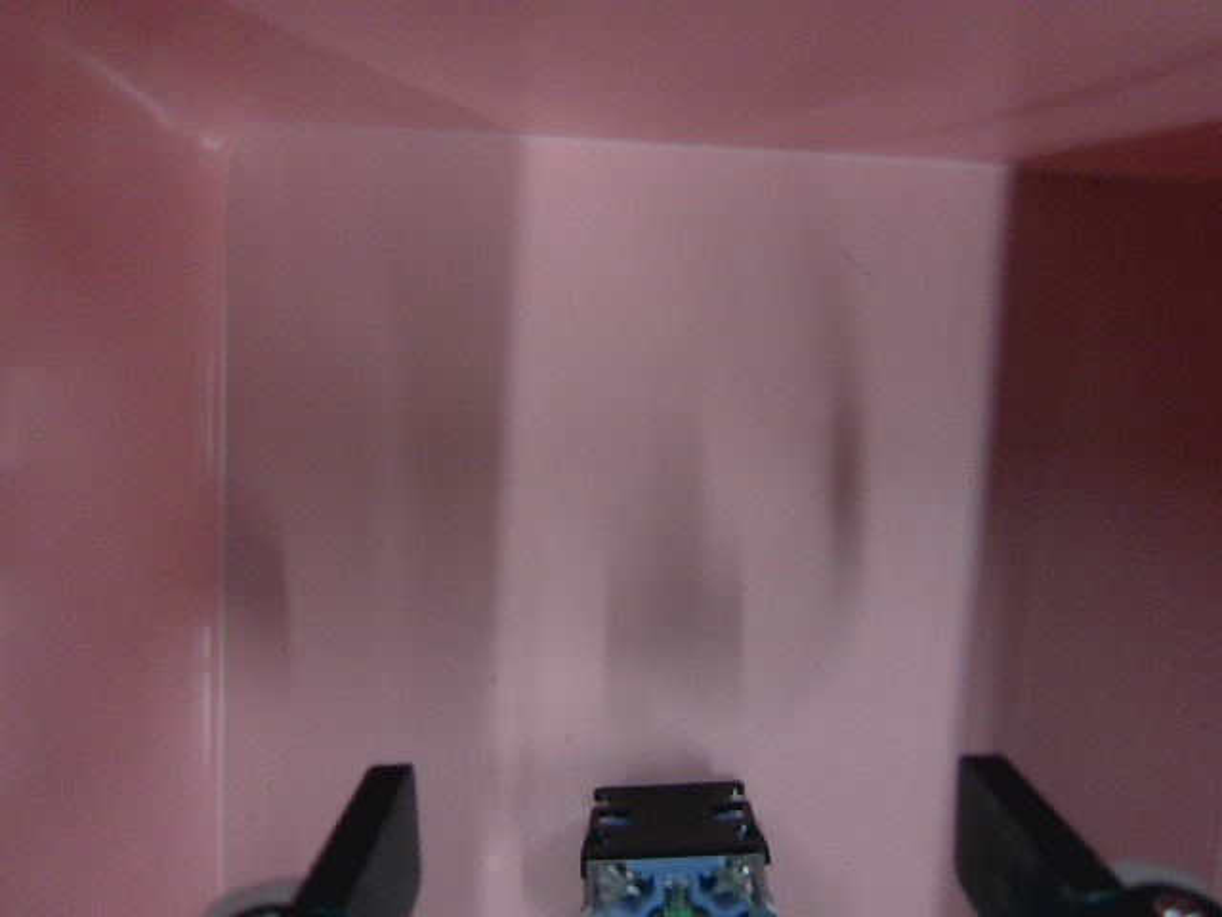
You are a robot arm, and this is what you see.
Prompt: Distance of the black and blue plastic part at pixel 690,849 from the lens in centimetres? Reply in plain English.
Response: Somewhere near 16.1 cm.

